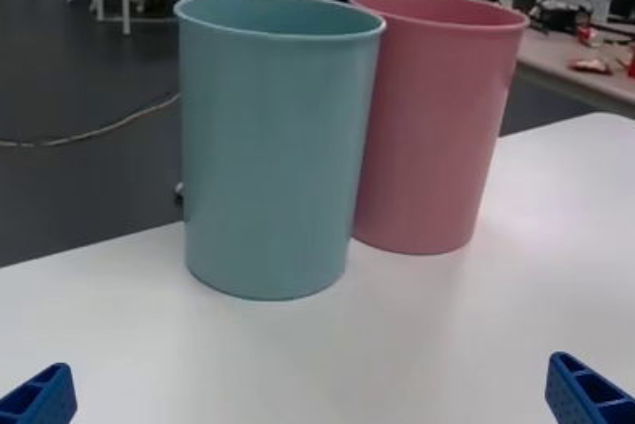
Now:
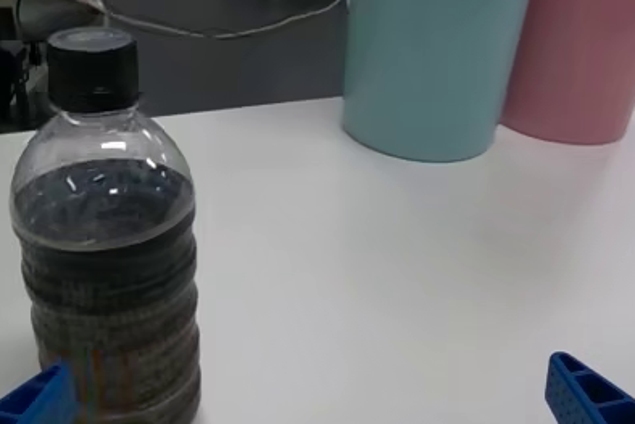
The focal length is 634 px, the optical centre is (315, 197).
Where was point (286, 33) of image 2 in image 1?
[140, 84]
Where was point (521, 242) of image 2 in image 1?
[380, 400]
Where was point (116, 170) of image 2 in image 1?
out of view
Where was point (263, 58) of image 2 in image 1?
[117, 114]
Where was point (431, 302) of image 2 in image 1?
out of view
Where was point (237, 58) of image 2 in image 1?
[89, 116]
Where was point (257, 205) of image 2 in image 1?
[87, 395]
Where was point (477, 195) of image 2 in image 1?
[333, 340]
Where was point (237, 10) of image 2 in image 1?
[87, 63]
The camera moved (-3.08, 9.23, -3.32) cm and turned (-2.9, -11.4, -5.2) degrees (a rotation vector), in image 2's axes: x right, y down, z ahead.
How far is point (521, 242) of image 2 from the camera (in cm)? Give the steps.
In image 1: (380, 400)
Lens distortion: small
Without the rotation = (380, 400) rotated by (2.9, 11.4, 5.2) degrees = (492, 383)
Shift in y = 383 - 242 = 141 px
Pixels from centre = 383 - 197 = 186 px
Depth = (focal length × move down - pixels from centre × move ahead) / shift = (634 × 9.23 - 186 × (-3.32)) / 141 = (5851.82 - (-617.52)) / 141 = 6469.34 / 141 = 45.9 cm
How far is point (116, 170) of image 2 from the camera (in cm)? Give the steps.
In image 1: out of view, so can't triangulate
Depth ≈ 21.8 cm
